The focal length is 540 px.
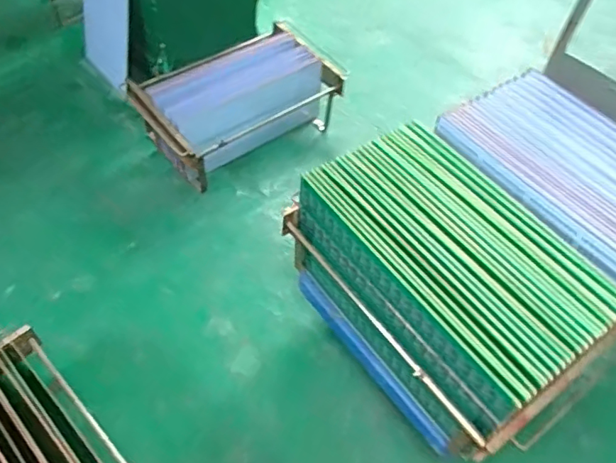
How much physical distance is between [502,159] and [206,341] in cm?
91.4

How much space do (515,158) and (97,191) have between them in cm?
120.3

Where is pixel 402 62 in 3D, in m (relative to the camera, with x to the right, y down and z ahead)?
(0.385, -0.693, 2.211)

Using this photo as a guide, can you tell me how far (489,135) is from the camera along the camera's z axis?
4.368 ft

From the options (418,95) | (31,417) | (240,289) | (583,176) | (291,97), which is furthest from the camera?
(418,95)

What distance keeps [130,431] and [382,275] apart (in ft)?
2.645

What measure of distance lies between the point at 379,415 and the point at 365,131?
1.139 meters

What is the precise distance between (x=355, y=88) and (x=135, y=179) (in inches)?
34.84

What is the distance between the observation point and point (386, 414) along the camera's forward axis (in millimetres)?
1314

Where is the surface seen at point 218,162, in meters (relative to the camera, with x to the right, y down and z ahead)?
(-0.290, -0.221, 1.742)

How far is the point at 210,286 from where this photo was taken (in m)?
1.559

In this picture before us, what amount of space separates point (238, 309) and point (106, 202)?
530mm

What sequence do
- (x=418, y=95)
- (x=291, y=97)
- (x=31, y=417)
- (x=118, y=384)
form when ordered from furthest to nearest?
(x=418, y=95), (x=291, y=97), (x=118, y=384), (x=31, y=417)

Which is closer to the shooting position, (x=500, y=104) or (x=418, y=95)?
(x=500, y=104)

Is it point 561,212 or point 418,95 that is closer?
point 561,212

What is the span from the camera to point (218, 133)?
5.890 ft

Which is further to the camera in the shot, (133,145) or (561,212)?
(133,145)

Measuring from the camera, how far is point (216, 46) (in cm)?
204.0

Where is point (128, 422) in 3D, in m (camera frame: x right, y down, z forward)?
(-0.463, 0.493, 1.396)

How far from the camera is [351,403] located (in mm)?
1347

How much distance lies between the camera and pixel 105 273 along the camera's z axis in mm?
1506

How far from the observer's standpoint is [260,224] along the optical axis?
5.866 feet

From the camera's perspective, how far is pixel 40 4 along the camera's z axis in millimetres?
2083
